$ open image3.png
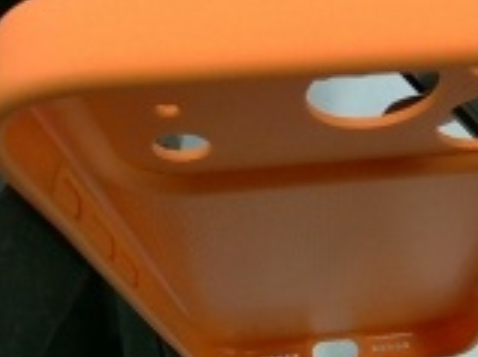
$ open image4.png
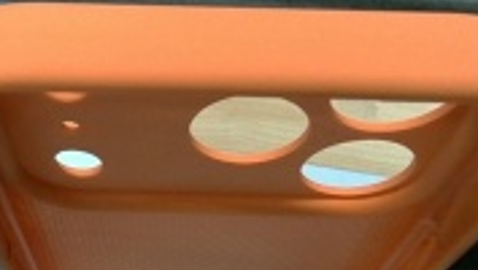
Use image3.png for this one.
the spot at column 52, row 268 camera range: 9cm.
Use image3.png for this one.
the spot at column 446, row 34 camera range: 5cm.
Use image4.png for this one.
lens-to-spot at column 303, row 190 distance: 9cm.
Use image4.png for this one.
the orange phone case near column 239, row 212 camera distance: 9cm.
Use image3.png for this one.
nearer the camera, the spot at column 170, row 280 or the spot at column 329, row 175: The spot at column 329, row 175.
